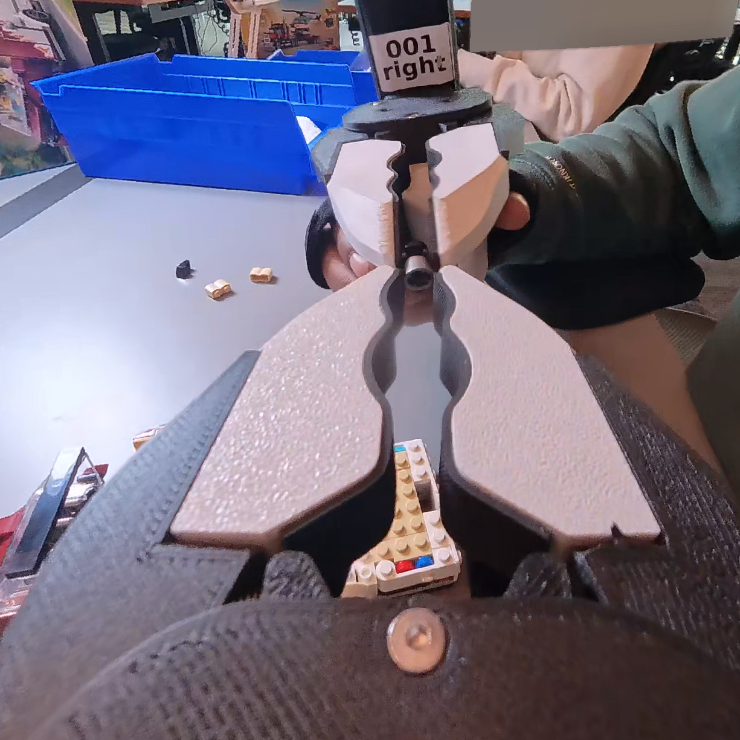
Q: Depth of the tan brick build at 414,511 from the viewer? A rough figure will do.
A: 22 centimeters
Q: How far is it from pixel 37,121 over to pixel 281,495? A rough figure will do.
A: 69 centimeters
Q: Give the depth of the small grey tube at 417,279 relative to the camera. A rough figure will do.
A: 14 centimeters
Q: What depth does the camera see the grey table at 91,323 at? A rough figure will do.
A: 37 centimeters
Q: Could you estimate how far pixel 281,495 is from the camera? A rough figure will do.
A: 7 centimeters
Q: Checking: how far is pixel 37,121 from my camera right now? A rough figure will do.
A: 57 centimeters
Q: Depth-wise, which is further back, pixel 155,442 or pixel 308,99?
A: pixel 308,99
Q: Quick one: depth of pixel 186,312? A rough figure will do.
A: 37 centimeters
